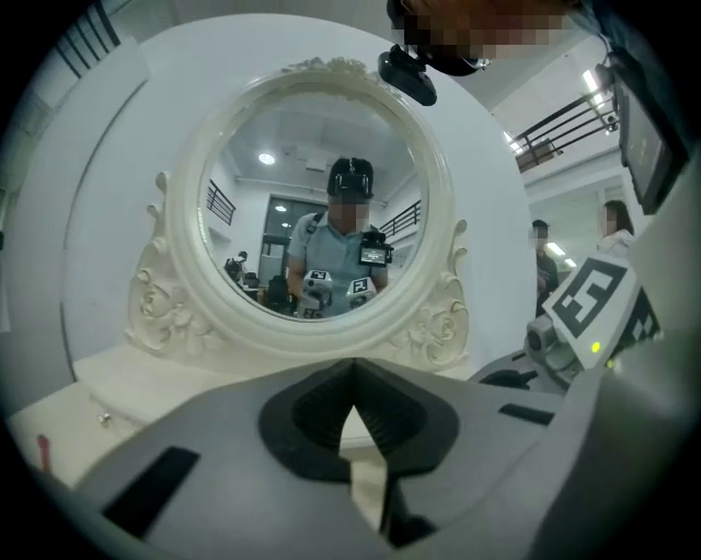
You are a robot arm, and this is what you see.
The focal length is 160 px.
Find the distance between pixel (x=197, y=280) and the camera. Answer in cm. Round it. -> About 19 centimetres
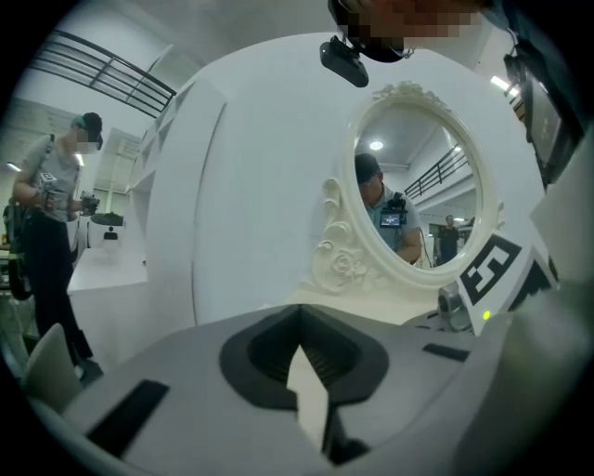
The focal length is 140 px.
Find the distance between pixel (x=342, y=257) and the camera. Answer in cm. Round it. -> About 34 centimetres
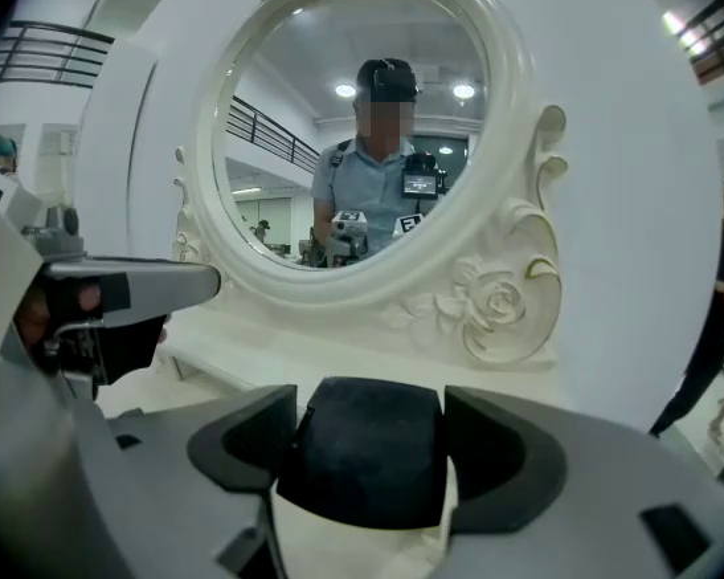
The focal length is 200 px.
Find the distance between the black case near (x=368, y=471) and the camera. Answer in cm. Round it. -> About 7 centimetres
